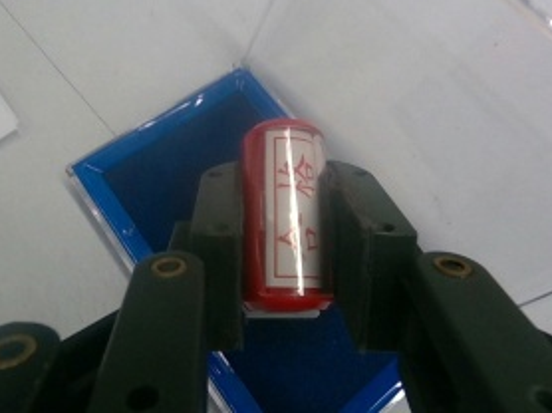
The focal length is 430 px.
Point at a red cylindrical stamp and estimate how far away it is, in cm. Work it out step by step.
Pixel: (282, 163)
Edge pixels: (284, 119), (288, 310)
Span in pixels = sqrt((288 - 284)**2 + (310 - 119)**2) = 191 px
Physical span ~ 4.1 cm
Distance = focal length * physical span / span in pixels = 430 * 4.1 / 191 = 9.2 cm
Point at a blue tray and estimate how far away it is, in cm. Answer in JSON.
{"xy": [300, 370], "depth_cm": 14.2}
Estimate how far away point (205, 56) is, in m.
0.207
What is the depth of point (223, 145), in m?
0.172
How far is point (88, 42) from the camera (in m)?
0.206
